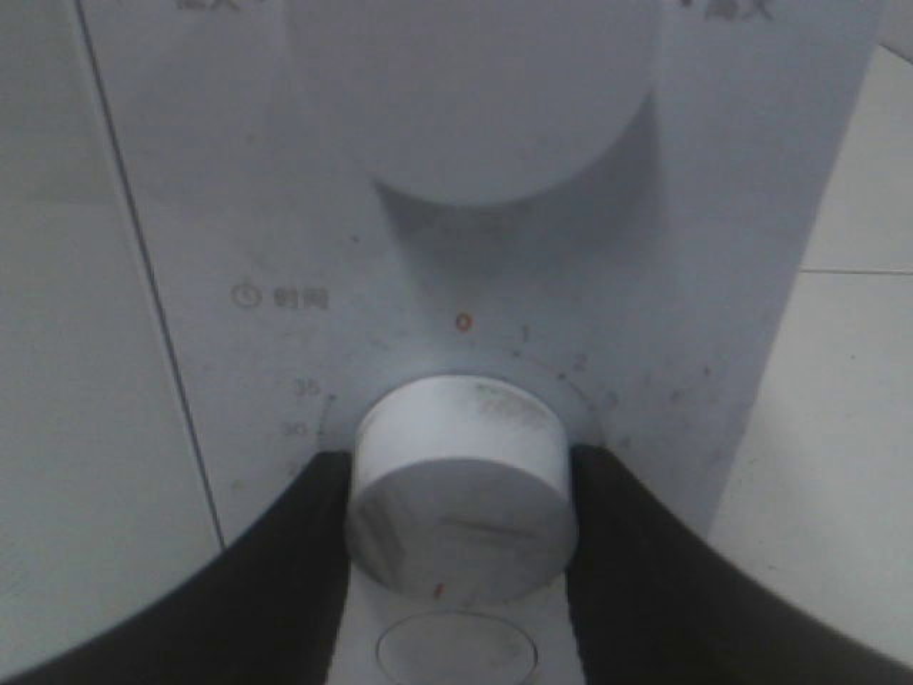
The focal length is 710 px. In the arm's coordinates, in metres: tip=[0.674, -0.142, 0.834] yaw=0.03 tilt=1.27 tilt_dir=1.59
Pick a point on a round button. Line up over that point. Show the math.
Round button: pixel (457, 650)
Where the gripper would land: (457, 499)
Offset right in the picture ≈ 0.003 m
Offset up in the picture ≈ 0.002 m
Picture right, in the arm's axes = (cos(yaw), sin(yaw)) = (cos(0.03), sin(0.03)) = (1.000, 0.030)
Picture up, in the arm's axes = (-sin(yaw), cos(yaw)) = (-0.030, 1.000)
Move = offset right * picture right + offset up * picture up = 0.003 * (1.000, 0.030) + 0.002 * (-0.030, 1.000) = (0.003, 0.002) m
Target = tip + move = (0.674, -0.142) + (0.003, 0.002) = (0.677, -0.140) m
Length of the move = sqrt(0.003^2 + 0.002^2) = 0.004 m
Lined up already (within 0.02 m)? 0.004 < 0.02, so yes
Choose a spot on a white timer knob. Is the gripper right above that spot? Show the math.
White timer knob: pixel (465, 485)
Where the gripper would land: (457, 499)
Offset right in the picture ≈ 0.001 m
Offset up in the picture ≈ -0.010 m
Picture right, in the arm's axes = (cos(yaw), sin(yaw)) = (cos(0.03), sin(0.03)) = (1.000, 0.030)
Picture up, in the arm's axes = (-sin(yaw), cos(yaw)) = (-0.030, 1.000)
Move = offset right * picture right + offset up * picture up = 0.001 * (1.000, 0.030) + (-0.010) * (-0.030, 1.000) = (0.001, -0.010) m
Target = tip + move = (0.674, -0.142) + (0.001, -0.010) = (0.675, -0.152) m
Length of the move = sqrt(0.001^2 + (-0.010)^2) = 0.010 m
Lined up (within 0.02 m)? 0.010 < 0.02, so yes
